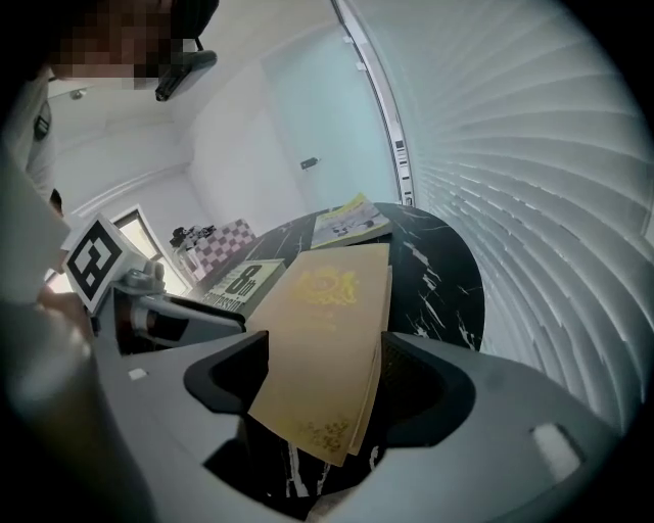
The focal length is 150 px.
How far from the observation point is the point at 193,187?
6.931ft

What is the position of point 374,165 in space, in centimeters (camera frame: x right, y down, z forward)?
(45.5, -87.4, 130.6)

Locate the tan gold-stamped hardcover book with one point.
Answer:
[328, 336]

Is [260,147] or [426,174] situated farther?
[260,147]

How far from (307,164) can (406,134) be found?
1197 millimetres

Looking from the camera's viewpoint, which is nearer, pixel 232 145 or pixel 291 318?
pixel 291 318

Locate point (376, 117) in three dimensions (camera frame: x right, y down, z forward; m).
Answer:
(0.442, -1.242, 1.052)

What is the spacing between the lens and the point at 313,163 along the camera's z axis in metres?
1.412

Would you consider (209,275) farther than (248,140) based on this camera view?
No

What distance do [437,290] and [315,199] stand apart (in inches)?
66.20

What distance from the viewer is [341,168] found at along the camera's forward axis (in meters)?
1.392

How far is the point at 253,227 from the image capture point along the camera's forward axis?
2229 mm

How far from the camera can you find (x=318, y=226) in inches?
17.92

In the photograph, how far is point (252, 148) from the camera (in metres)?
1.505

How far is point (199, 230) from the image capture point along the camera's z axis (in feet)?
4.697

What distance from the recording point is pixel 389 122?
104.4 cm

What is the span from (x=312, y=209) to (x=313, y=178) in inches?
14.37

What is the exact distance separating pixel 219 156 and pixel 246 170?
559mm
